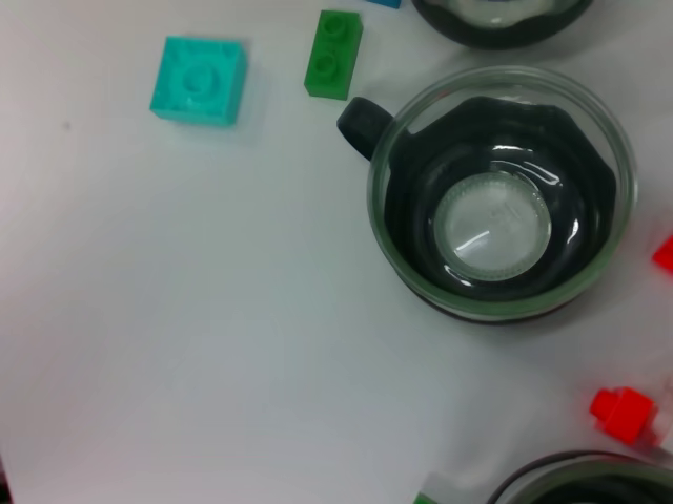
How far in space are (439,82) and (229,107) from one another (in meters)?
0.09

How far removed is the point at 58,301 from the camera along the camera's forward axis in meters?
0.25

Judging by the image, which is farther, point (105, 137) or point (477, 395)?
point (105, 137)

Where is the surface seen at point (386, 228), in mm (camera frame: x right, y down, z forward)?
(13, -8, 200)

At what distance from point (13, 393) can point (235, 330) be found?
9.1 centimetres

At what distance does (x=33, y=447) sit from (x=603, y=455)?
0.668 feet

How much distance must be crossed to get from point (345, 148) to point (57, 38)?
0.14m

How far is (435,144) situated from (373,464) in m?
0.11

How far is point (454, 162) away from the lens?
0.23 meters

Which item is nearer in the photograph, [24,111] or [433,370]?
[433,370]

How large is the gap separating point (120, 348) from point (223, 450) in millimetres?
57

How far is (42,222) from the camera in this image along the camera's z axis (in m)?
0.26

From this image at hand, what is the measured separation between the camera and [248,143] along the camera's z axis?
25.4cm

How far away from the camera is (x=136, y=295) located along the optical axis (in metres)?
0.25

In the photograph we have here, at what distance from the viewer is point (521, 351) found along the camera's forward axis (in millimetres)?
220

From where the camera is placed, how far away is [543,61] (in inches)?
9.38

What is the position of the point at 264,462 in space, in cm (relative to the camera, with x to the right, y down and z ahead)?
(-2.8, 7.4, 22.7)

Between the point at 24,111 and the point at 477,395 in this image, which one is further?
the point at 24,111

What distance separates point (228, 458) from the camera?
0.23 metres

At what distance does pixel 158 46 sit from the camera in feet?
0.88

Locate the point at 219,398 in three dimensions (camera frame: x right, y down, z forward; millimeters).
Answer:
(-46, 53, 235)
